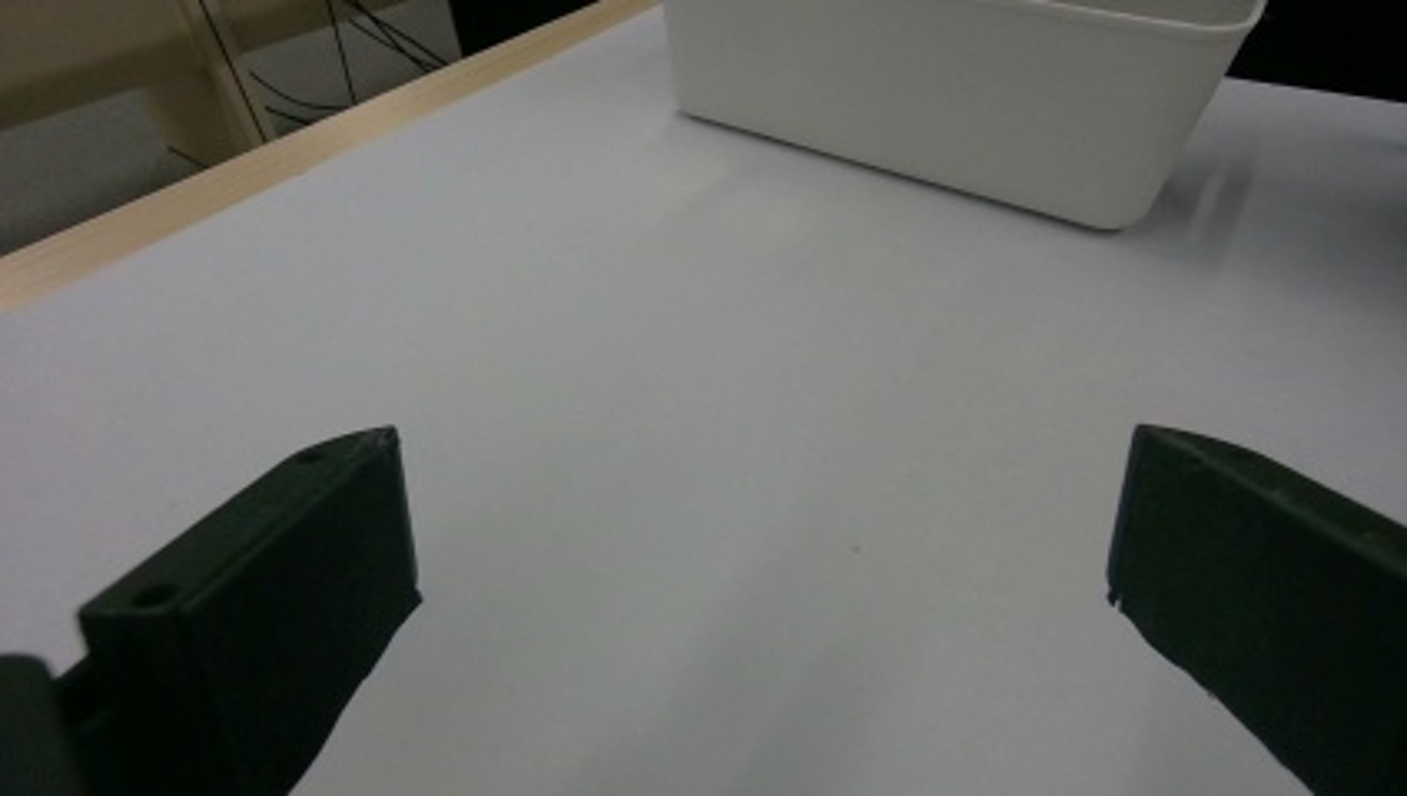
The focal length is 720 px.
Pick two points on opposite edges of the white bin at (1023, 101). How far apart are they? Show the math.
Real span ≈ 25.1 cm
Edges: (691, 114), (1199, 114)
Span in pixels = 1199 - 691 = 508 px
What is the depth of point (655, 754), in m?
0.181
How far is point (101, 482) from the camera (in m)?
0.241
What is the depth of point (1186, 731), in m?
0.185
